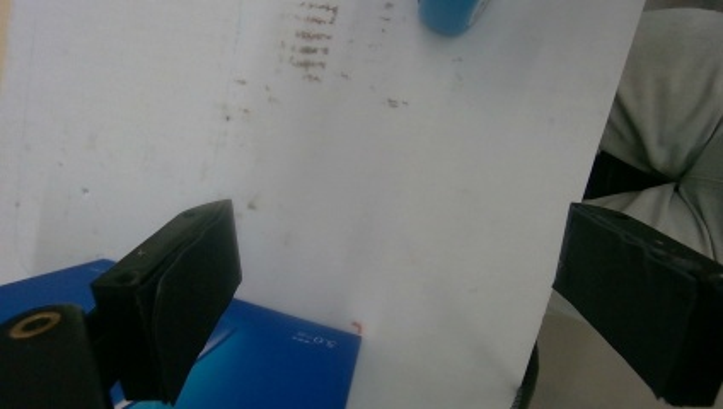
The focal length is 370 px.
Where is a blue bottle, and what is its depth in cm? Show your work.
Pixel: (447, 21)
Opposite edges: (420, 17), (476, 17)
Size in pixels = 476 - 420 = 56 px
Physical size ≈ 4.2 cm
Depth = focal length × physical size / size in pixels = 370 × 4.2 / 56 = 27.8 cm
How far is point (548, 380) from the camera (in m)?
0.95
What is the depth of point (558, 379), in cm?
94.6
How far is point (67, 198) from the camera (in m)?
0.33
